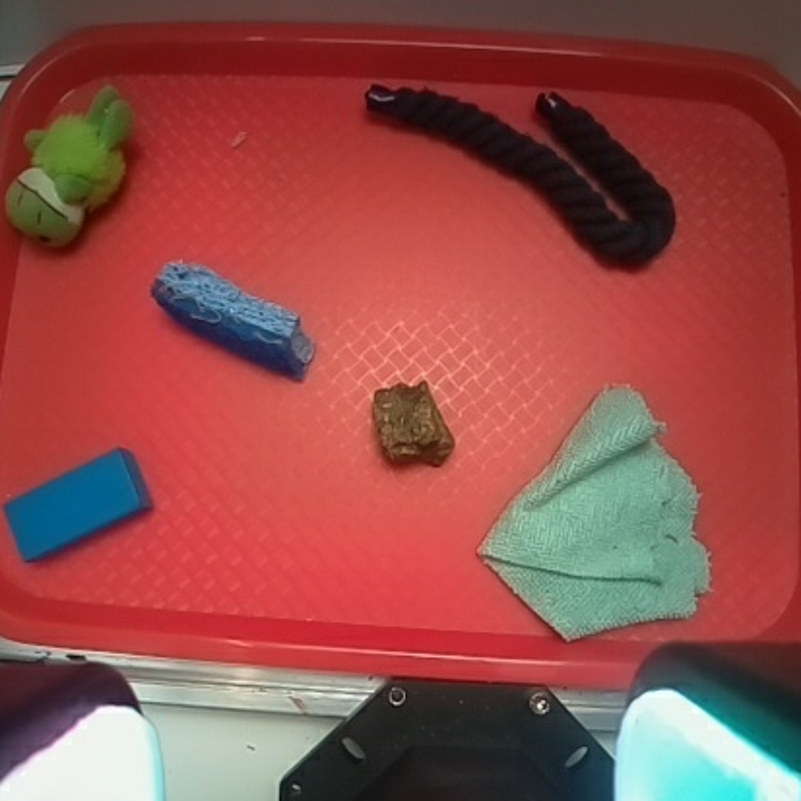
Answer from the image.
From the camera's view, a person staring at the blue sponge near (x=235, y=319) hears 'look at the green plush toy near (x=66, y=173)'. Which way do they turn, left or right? Left
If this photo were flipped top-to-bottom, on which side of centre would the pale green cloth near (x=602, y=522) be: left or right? Right
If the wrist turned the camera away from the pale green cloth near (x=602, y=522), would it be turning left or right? Left
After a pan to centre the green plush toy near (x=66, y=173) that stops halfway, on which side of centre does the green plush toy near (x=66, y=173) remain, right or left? Left
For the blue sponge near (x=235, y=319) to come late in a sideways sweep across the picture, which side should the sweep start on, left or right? Right
